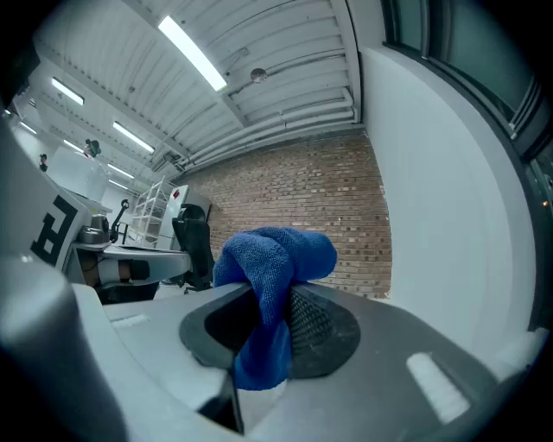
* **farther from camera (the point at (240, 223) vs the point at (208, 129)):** point at (208, 129)
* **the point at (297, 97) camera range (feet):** 4.7
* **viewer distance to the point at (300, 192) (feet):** 4.9
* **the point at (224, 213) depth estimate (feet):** 6.3
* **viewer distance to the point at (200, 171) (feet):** 9.0
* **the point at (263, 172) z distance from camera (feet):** 6.0
